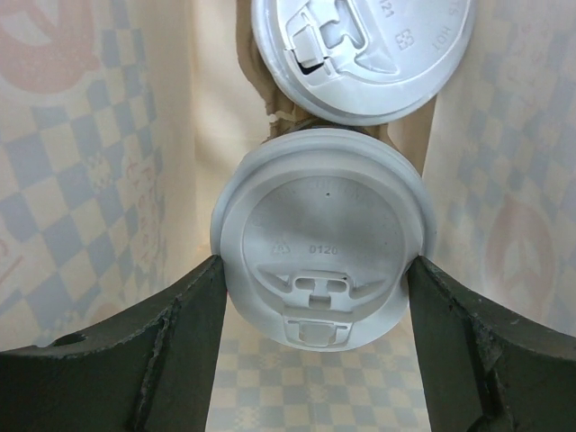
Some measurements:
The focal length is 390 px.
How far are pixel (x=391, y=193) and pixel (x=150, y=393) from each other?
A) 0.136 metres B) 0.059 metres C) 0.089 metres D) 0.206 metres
C
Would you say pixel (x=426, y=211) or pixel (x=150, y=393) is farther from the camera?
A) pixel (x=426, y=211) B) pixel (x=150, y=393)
A
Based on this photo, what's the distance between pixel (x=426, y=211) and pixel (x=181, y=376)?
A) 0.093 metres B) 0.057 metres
A
